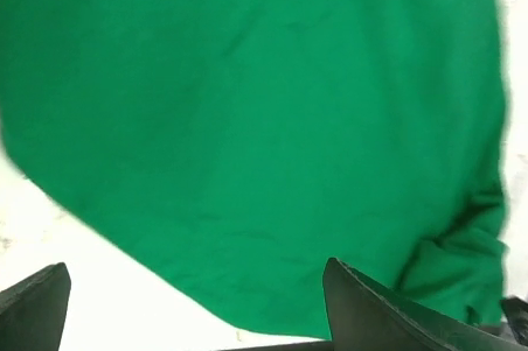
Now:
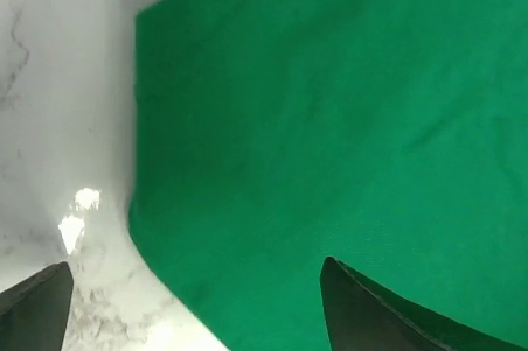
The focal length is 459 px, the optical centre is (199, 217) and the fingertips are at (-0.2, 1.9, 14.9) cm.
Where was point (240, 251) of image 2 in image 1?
[107, 160]
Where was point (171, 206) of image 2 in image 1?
[35, 125]
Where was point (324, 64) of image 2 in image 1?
out of view
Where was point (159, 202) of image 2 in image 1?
[22, 121]
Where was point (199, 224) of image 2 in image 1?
[64, 138]
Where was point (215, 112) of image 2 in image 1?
[46, 40]
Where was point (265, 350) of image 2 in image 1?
[159, 251]
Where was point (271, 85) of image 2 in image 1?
[87, 13]
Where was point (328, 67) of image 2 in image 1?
out of view
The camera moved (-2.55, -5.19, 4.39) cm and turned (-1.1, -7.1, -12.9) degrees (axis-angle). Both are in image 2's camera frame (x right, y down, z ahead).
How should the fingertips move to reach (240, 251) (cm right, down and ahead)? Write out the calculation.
Same point in image 1: (107, 160)
Lens distortion: small
Corrected for the turn = (107, 160) rotated by (1.1, 7.1, 12.9) degrees = (180, 139)
Shift in y = 139 - 251 = -112 px
Pixels from centre = 139 - 217 = -78 px
Depth = (focal length * move down - pixels from centre * move ahead) / shift = (459 * (-5.19) - (-78) * 4.39) / (-112) = (-2382.21 - (-342.42)) / (-112) = -2039.79 / (-112) = 18.2 cm
Right of the camera = (x - centre x) * depth / focal length = (240 - 199) * 18.2 / 459 = 1.6 cm
Down from the camera = (y - centre y) * depth / focal length = (251 - 217) * 18.2 / 459 = 1.3 cm
Offset = (right, down, depth) - fingertips = (1.6, 1.3, 18.2) - (-0.2, 1.9, 14.9) = (1.8, -0.6, 3.3) cm
Between the fingers? no
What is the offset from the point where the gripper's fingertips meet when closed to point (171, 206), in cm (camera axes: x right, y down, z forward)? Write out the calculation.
Same point in image 1: (35, 125)
Lens distortion: small
Corrected for the turn = (35, 125) rotated by (1.1, 7.1, 12.9) degrees = (120, 92)
Shift in y = 92 - 206 = -114 px
Pixels from centre = 92 - 217 = -125 px
Depth = (focal length * move down - pixels from centre * move ahead) / shift = (459 * (-5.19) - (-125) * 4.39) / (-114) = (-2382.21 - (-548.75)) / (-114) = -1833.46 / (-114) = 16.1 cm
Right of the camera = (x - centre x) * depth / focal length = (171 - 199) * 16.1 / 459 = -1.0 cm
Down from the camera = (y - centre y) * depth / focal length = (206 - 217) * 16.1 / 459 = -0.4 cm
Offset = (right, down, depth) - fingertips = (-1.0, -0.4, 16.1) - (-0.2, 1.9, 14.9) = (-0.8, -2.3, 1.2) cm
Between the fingers? no
